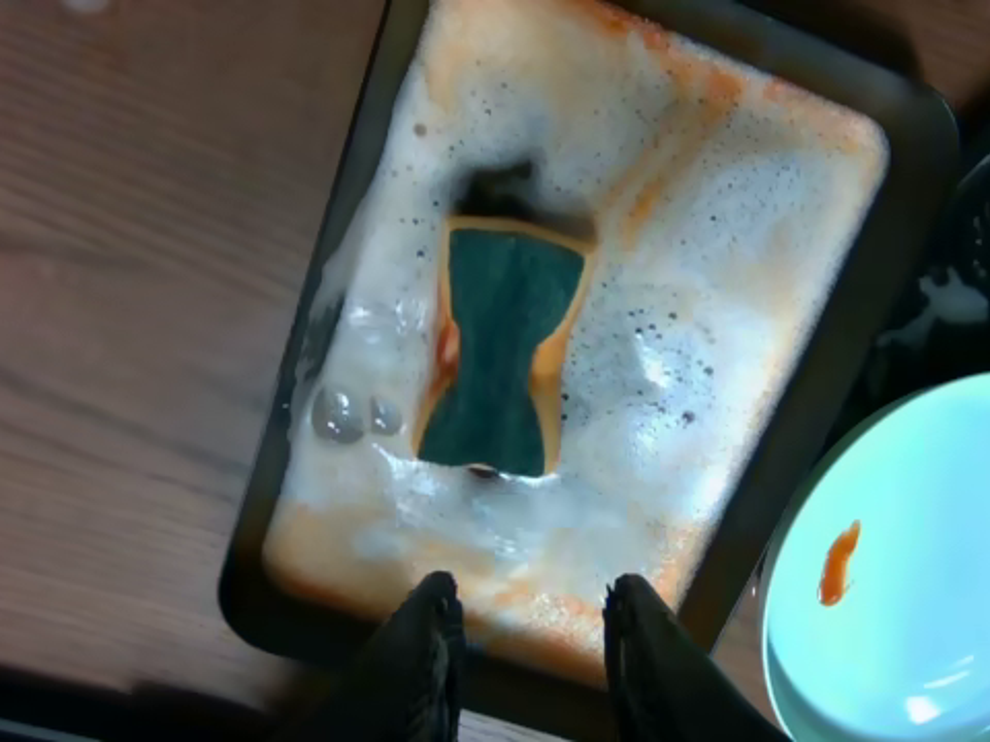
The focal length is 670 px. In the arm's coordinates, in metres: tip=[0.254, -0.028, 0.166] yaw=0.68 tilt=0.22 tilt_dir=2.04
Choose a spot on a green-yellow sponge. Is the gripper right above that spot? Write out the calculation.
Green-yellow sponge: at (496, 353)
Going straight down, the gripper lands at: (510, 366)
Offset right in the image: about -0.005 m
Offset up in the image: about 0.005 m
Image right, in the arm's axes = (cos(yaw), sin(yaw)) = (cos(0.68), sin(0.68)) = (0.778, 0.629)
Image up, in the arm's axes = (-sin(yaw), cos(yaw)) = (-0.629, 0.778)
Move = offset right * image right + offset up * image up = -0.005 * (0.778, 0.629) + 0.005 * (-0.629, 0.778) = (-0.007, 0.001) m
New position = tip + move = (0.254, -0.028) + (-0.007, 0.001) = (0.247, -0.027) m
Distance to move = sqrt((-0.007)^2 + 0.001^2) = 0.007 m
Lined up (within 0.02 m)? 0.007 < 0.02, so yes
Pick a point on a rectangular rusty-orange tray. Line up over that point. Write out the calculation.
Rectangular rusty-orange tray: at (735, 207)
Going straight down, the gripper lands at: (510, 366)
Offset right in the image: about 0.084 m
Offset up in the image: about 0.057 m
Image right, in the arm's axes = (cos(yaw), sin(yaw)) = (cos(0.68), sin(0.68)) = (0.778, 0.629)
Image up, in the arm's axes = (-sin(yaw), cos(yaw)) = (-0.629, 0.778)
Move = offset right * image right + offset up * image up = 0.084 * (0.778, 0.629) + 0.057 * (-0.629, 0.778) = (0.029, 0.097) m
New position = tip + move = (0.254, -0.028) + (0.029, 0.097) = (0.283, 0.069) m
Distance to move = sqrt(0.029^2 + 0.097^2) = 0.101 m
Lined up before moving (within 0.02 m)? 0.101 >= 0.02, so no
